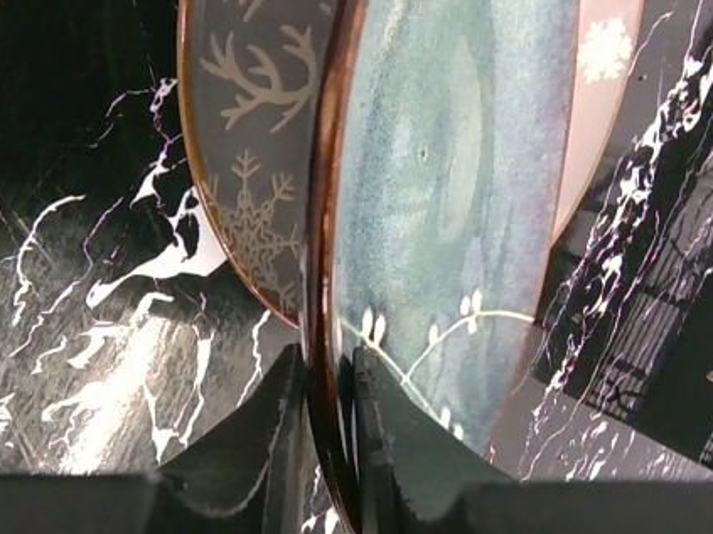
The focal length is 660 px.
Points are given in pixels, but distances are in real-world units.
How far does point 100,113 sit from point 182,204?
3.8cm

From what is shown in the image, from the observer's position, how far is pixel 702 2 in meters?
0.385

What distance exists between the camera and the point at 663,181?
43.0 cm

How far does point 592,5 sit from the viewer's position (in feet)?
0.851

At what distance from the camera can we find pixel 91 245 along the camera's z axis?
0.185 m

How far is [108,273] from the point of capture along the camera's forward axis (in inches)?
7.56

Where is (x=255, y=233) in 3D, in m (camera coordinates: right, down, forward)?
(-0.029, -0.010, 0.187)

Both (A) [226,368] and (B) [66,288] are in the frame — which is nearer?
(B) [66,288]

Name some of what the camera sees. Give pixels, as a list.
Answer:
- round blue-grey ceramic plate [461, 147]

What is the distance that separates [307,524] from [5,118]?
21.8cm

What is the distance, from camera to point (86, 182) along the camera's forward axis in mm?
178

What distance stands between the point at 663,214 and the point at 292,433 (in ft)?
1.337

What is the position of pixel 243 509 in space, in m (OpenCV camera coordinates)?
(-0.011, 0.024, 0.064)

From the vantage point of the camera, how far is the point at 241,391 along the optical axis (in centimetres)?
24.3

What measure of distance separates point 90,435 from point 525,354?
253 millimetres

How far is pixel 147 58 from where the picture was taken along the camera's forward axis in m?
0.178

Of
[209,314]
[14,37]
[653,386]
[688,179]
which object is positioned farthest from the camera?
[653,386]

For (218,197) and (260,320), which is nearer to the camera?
(218,197)
